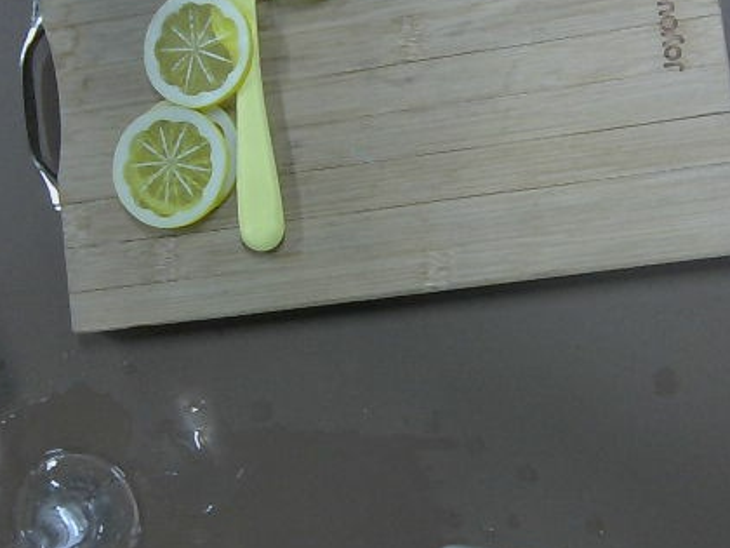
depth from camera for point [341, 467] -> About 40.6 centimeters.
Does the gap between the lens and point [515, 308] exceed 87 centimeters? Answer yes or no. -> No.
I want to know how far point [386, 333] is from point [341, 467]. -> About 7.0 centimeters.
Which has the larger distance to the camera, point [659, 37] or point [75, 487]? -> Point [75, 487].
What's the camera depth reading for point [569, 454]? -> About 38.1 centimeters.
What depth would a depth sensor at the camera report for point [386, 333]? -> About 39.9 centimeters.
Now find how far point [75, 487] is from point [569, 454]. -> About 25.3 centimeters.
